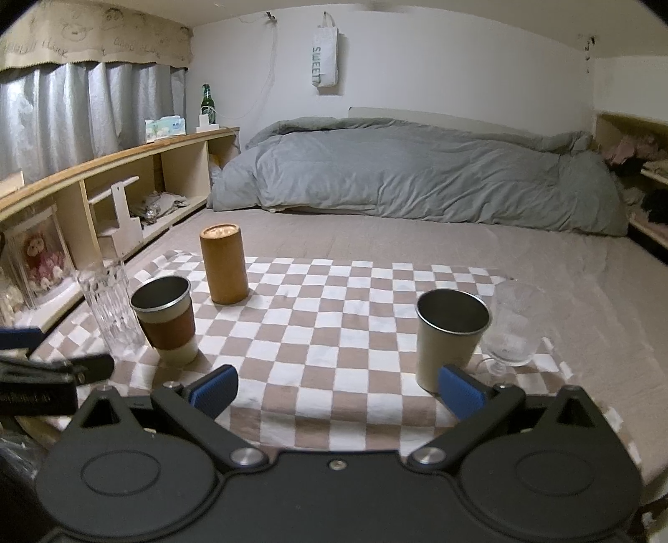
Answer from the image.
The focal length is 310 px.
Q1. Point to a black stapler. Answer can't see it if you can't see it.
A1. can't see it

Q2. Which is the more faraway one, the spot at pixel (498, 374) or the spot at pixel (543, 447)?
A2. the spot at pixel (498, 374)

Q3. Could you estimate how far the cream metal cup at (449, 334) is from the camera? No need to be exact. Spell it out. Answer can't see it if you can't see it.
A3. two hundred eighty-five millimetres

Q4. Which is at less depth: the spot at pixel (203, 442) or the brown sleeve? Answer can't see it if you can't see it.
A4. the spot at pixel (203, 442)

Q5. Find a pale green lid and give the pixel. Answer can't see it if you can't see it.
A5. can't see it

